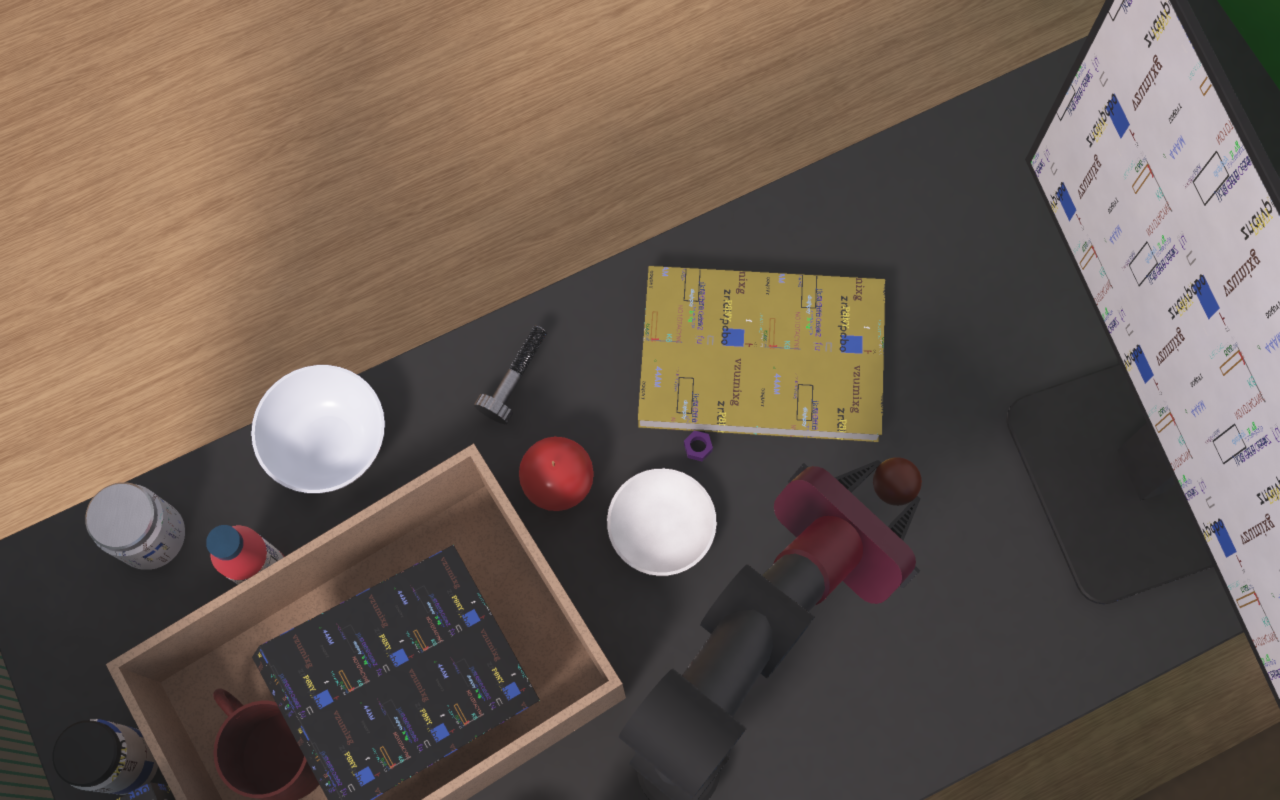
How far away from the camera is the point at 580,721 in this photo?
1.41 metres

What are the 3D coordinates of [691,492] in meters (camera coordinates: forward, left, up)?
(1.497, -0.051, -0.091)

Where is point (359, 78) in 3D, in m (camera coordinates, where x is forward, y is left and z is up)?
(2.604, 0.481, 0.551)

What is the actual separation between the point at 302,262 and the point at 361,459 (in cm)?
106.9

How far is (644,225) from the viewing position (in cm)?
251.5

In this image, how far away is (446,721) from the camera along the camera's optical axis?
133.7 centimetres

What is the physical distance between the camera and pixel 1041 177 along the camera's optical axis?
1.44 meters

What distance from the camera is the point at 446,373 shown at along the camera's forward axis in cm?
155.3

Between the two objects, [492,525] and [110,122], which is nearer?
[492,525]

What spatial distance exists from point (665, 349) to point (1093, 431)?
1.425 ft

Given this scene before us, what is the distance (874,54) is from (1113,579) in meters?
1.37

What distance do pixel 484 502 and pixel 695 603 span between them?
0.23 metres

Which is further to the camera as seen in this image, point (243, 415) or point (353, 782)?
point (243, 415)

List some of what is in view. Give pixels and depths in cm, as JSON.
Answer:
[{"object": "jar", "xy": [135, 525], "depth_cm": 141.5}, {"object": "bottle", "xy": [240, 552], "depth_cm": 136.5}]

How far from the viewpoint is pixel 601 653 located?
53.03 inches

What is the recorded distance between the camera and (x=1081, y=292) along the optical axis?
156.6 cm

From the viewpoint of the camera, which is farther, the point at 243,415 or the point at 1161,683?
the point at 243,415

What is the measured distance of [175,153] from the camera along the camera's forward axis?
2.57 meters
